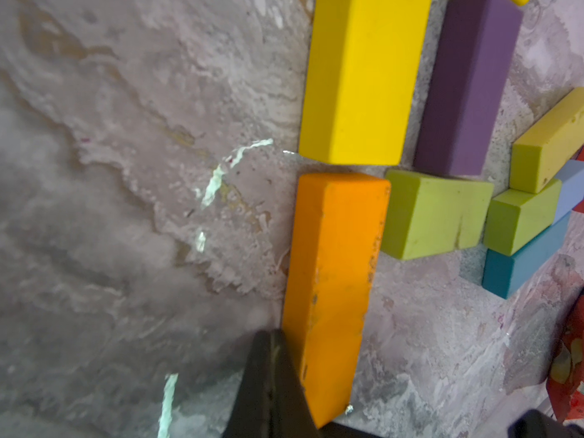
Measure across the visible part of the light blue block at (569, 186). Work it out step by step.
Real size: about 4.3 cm
Edges: (561, 218), (577, 160)
Size in pixels = sqrt((577 - 561)^2 + (218 - 160)^2) = 60 px
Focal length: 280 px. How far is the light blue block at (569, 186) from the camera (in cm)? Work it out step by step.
Distance = focal length * real size / size in pixels = 280 * 4.3 / 60 = 20.1 cm
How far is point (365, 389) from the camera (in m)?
0.142
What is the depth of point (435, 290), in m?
0.156
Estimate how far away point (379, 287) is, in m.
0.127
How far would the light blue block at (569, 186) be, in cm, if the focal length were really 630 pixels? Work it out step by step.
Distance = focal length * real size / size in pixels = 630 * 4.3 / 60 = 45.1 cm
